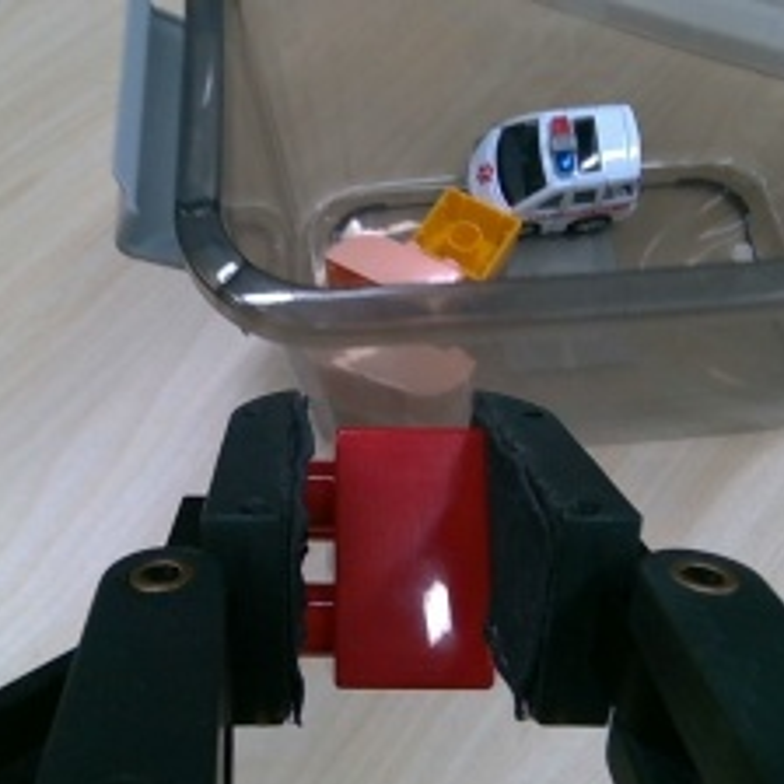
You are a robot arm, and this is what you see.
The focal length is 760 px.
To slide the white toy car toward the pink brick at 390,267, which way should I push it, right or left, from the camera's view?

left

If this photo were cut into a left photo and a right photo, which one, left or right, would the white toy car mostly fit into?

right

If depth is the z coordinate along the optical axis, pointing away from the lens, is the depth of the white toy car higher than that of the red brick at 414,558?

yes

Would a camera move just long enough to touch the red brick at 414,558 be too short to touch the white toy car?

yes

